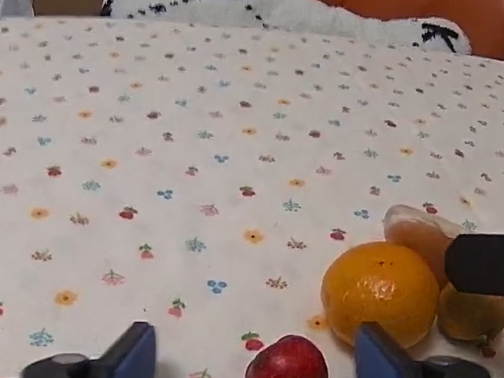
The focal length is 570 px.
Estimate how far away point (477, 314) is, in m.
0.191
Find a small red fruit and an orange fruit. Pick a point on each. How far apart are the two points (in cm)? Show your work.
Small red fruit: at (287, 373), depth: about 15.6 cm
Orange fruit: at (381, 283), depth: about 17.7 cm
Difference across the image: about 3.8 cm
Depth difference = 17.7 - 15.6 = 2.1 cm
Straight-line distance = sqrt(difference across the image^2 + depth difference^2) = sqrt(3.8^2 + 2.1^2) = 4.3 cm
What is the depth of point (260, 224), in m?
0.241
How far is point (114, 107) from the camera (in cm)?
30.4
